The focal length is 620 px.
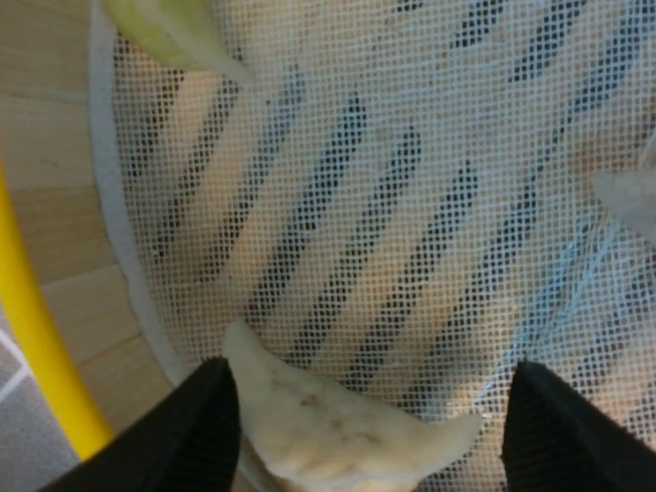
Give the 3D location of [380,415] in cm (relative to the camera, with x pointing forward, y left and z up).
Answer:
(13.5, -1.2, -3.8)

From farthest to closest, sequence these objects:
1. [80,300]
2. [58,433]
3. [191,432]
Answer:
[58,433]
[80,300]
[191,432]

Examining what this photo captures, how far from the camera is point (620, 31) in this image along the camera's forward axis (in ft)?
0.394

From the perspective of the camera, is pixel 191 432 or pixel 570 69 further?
pixel 570 69

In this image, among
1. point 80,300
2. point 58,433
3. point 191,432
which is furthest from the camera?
point 58,433

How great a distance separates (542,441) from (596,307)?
0.043 meters

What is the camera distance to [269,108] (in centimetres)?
13.9

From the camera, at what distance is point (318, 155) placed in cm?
13.8

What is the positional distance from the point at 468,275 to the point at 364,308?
2.4cm

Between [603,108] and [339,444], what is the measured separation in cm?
8.8

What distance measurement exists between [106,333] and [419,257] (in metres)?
0.066

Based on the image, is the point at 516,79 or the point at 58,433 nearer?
the point at 516,79

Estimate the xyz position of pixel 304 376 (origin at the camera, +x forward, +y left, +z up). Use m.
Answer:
(0.140, 0.005, -0.030)

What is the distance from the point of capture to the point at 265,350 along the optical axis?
14.2 centimetres

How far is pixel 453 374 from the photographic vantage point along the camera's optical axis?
136 mm

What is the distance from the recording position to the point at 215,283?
0.477 feet

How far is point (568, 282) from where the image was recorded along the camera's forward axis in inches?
5.03

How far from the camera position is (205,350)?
148mm

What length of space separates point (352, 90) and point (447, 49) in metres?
0.021

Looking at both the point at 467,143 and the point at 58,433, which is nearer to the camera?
the point at 467,143

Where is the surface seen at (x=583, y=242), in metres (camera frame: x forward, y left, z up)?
(0.126, -0.053, 0.001)

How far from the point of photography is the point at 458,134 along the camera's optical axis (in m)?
0.130
